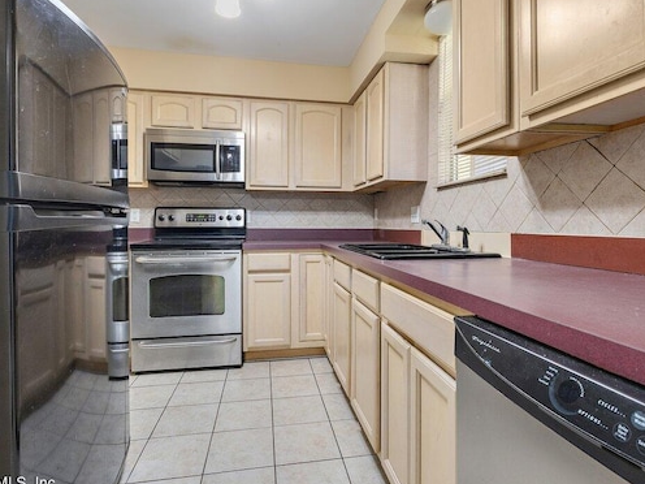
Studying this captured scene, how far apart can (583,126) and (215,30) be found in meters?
2.34

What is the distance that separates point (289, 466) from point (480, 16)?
6.17ft

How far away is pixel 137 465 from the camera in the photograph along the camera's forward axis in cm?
157

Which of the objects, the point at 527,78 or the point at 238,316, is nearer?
the point at 527,78

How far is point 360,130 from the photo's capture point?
276cm

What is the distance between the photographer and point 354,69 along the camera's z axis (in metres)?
2.80

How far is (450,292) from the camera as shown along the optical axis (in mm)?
848

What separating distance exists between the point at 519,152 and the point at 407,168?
2.91 ft

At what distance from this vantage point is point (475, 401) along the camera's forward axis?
75cm

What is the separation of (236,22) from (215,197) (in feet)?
4.47

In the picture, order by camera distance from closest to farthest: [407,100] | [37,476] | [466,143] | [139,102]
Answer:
[37,476] < [466,143] < [407,100] < [139,102]

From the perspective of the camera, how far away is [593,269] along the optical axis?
3.62 feet

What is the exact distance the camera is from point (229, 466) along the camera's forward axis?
1.55 m

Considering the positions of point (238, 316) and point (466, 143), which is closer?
point (466, 143)

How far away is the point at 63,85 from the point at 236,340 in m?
2.00

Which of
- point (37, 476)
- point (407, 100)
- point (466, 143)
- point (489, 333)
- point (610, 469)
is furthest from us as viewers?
point (407, 100)

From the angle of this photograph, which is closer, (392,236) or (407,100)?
(407,100)

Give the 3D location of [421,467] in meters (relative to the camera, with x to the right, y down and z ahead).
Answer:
(0.29, 0.65, 1.06)

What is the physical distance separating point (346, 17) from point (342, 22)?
63mm

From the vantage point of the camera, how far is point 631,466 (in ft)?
1.38

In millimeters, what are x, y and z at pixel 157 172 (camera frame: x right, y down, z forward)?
(-1243, -532, 2703)

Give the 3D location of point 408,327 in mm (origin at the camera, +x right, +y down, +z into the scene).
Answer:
(270, 262, 1114)

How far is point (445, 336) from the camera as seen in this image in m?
0.88
